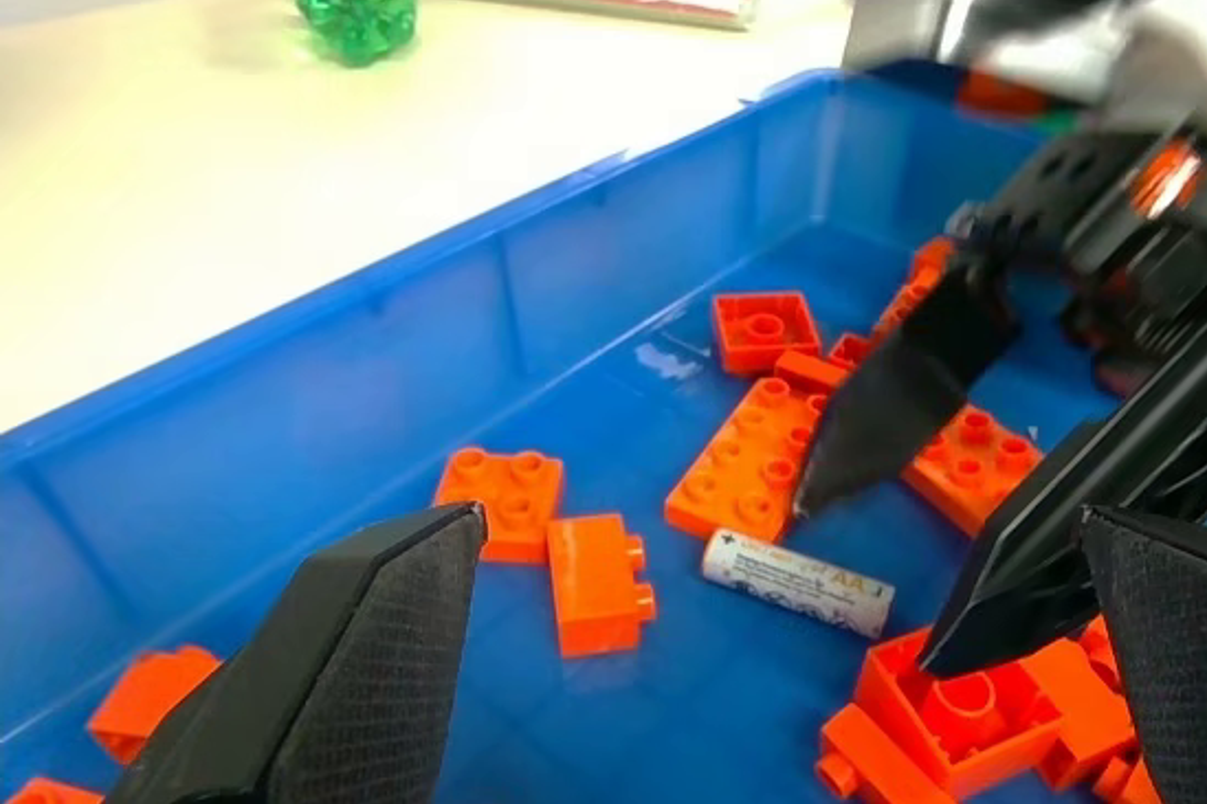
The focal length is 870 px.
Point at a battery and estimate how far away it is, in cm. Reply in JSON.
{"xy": [796, 581], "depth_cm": 20.1}
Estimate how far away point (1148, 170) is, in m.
0.146
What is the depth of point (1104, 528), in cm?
9.7
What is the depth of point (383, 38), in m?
0.452
